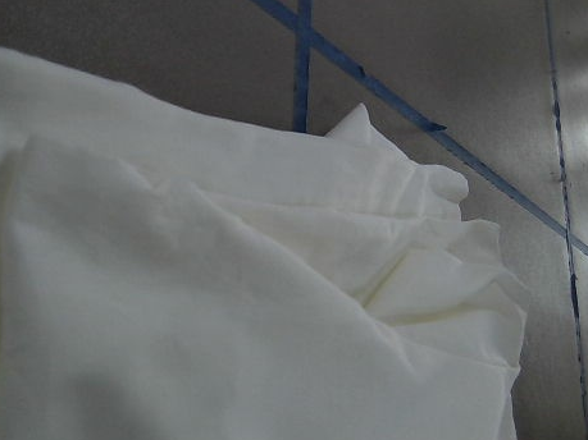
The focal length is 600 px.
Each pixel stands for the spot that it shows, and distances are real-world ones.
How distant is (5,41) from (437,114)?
0.282 m

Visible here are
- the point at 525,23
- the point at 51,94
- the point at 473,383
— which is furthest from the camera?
the point at 525,23

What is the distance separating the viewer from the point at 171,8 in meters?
0.214

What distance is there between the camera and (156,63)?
203mm

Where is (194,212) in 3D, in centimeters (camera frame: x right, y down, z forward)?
(-2.8, -0.2, 16.6)

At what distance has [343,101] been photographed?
0.975 ft

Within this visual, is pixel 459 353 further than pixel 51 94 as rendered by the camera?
Yes

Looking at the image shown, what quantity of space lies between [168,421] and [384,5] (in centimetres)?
27.9

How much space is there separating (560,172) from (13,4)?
21.10 inches

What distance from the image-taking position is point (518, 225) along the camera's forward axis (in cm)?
46.7

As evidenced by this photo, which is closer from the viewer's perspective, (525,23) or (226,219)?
(226,219)

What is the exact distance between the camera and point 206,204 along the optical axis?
169mm

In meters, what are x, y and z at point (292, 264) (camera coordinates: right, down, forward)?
(0.000, 0.014, 0.189)

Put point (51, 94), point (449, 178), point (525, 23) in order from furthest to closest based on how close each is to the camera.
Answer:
point (525, 23) → point (449, 178) → point (51, 94)

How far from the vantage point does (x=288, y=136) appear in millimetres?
218

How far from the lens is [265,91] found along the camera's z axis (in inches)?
9.80

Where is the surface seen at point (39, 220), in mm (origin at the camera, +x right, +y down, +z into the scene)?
(-63, 0, 142)

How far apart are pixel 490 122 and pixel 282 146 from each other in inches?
11.37

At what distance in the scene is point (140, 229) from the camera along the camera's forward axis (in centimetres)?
15.8

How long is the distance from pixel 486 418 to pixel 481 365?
2.3 centimetres

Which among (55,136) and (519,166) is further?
(519,166)

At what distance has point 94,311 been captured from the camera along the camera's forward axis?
0.146 m
